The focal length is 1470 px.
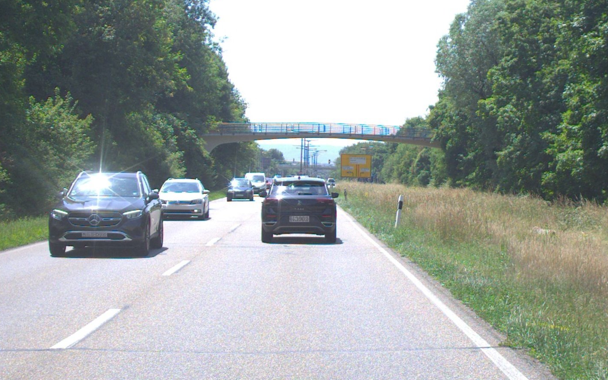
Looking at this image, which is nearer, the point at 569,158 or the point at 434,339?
the point at 434,339

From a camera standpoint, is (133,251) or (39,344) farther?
(133,251)

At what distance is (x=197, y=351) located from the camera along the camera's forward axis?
42.6 feet

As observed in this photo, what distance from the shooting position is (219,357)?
1257cm

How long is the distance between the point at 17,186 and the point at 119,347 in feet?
136

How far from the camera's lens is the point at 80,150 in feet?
223

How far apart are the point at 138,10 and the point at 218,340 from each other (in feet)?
209

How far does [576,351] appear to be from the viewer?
39.5 feet

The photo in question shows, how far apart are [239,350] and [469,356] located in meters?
2.02

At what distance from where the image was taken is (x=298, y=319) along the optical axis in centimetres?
1593

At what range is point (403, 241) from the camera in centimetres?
3356

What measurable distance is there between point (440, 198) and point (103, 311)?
31.6 metres

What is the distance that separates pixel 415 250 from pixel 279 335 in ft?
50.9

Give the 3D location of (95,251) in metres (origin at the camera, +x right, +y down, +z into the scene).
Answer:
(-4.16, 1.23, 29.50)

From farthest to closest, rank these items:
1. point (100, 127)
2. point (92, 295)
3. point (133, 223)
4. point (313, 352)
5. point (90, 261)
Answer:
point (100, 127)
point (133, 223)
point (90, 261)
point (92, 295)
point (313, 352)

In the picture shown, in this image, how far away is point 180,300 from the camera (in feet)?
59.8

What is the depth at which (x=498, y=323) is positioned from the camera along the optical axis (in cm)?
1548

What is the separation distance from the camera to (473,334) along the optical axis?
1435cm

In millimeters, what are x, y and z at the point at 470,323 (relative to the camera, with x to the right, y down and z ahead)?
(1748, 1395, 15424)

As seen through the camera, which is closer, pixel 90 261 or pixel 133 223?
pixel 90 261

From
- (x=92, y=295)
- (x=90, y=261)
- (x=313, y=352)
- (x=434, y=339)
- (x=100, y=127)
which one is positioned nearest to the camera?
(x=313, y=352)

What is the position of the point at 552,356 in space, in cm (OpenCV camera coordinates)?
(214, 142, 1265)

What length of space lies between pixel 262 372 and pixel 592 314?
5.76 m
